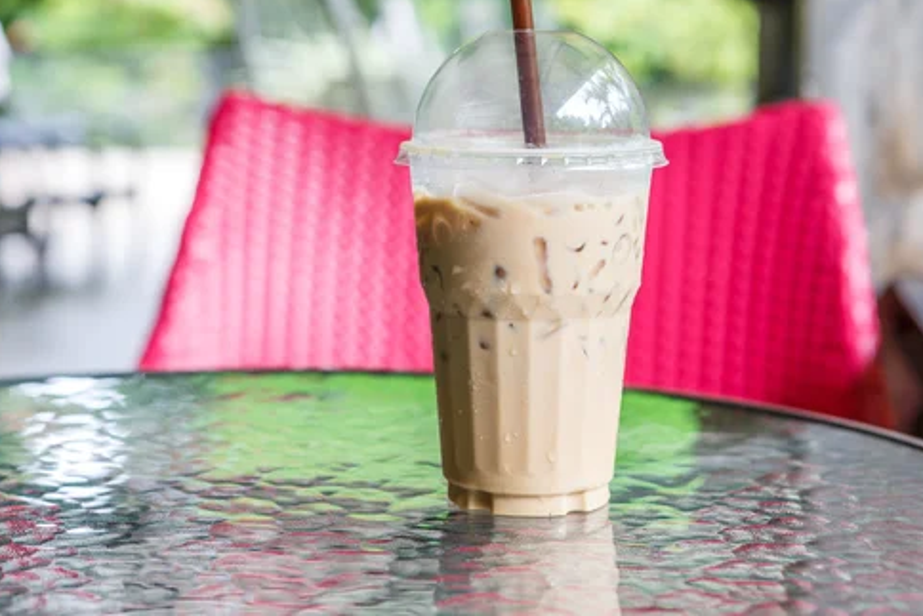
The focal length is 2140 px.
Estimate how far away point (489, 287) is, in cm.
78.5
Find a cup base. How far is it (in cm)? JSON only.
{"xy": [529, 502], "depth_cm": 79.0}
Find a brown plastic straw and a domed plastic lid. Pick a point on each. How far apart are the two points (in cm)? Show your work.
Brown plastic straw: pixel (521, 2), depth ≈ 79.7 cm
Domed plastic lid: pixel (567, 107), depth ≈ 79.1 cm
Gap across the image ≈ 4.3 cm
Depth gap = 79.7 − 79.1 = 0.6 cm
Straight-line distance = √(gap across the image² + depth gap²) = √(4.3² + 0.6²) = 4.3 cm
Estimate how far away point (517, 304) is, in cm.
78.5
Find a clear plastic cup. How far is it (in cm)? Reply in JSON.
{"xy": [531, 267], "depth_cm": 78.1}
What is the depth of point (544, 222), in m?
0.778
